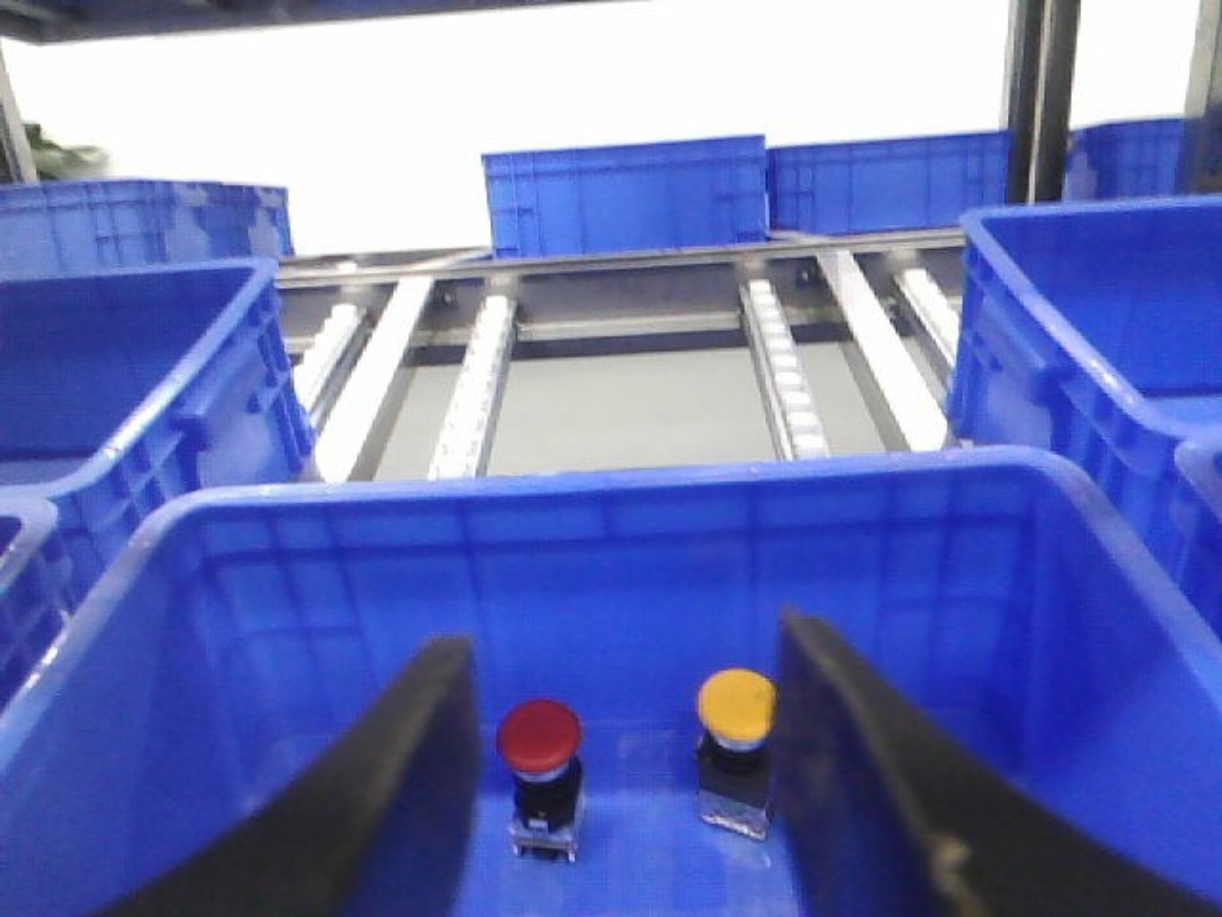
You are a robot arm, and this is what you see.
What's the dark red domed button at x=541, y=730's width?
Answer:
3.7cm
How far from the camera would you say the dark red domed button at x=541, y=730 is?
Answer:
43.0cm
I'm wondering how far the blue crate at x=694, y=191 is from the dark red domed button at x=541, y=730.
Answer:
115.4cm
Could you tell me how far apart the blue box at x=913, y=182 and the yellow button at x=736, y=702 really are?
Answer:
158.2cm
